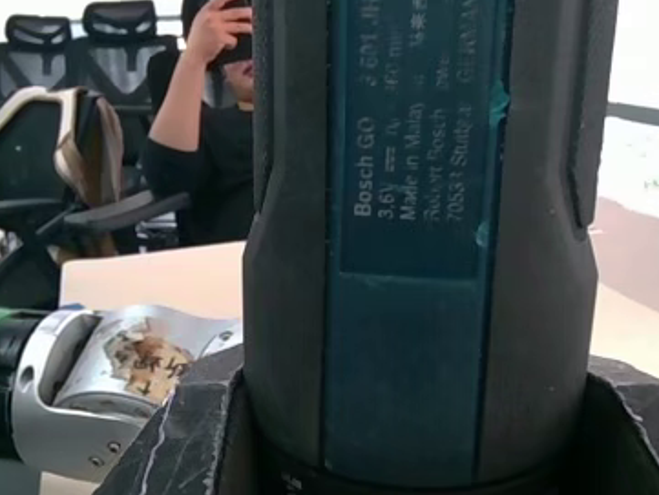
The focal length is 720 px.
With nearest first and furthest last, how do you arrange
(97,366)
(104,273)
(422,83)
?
(422,83) → (97,366) → (104,273)

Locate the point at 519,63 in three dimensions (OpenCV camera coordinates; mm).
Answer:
(16, -16, 60)

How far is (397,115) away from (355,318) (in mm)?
19

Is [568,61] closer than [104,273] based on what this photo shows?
Yes

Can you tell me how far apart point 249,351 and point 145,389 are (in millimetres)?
167

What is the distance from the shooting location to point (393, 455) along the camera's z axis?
6.8 centimetres

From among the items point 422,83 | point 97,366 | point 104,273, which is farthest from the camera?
point 104,273

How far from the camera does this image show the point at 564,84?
0.203 ft

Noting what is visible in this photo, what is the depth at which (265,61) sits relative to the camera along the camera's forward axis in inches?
2.68

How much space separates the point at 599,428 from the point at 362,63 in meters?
0.044

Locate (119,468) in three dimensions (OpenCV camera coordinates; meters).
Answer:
(-0.019, 0.020, 0.066)

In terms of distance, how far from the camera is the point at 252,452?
7.8cm

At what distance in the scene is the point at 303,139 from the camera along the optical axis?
66 mm

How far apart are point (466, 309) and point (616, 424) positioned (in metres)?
0.021

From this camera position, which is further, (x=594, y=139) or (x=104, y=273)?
(x=104, y=273)

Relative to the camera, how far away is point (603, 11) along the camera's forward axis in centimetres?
6.3

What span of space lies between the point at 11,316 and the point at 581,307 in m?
0.235

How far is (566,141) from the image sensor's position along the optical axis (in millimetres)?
63

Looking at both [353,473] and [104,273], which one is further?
[104,273]

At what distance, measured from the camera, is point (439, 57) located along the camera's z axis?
0.200 feet

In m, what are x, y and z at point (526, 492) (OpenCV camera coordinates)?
(0.020, 0.025, 0.071)

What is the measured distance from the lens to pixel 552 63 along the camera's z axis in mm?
61
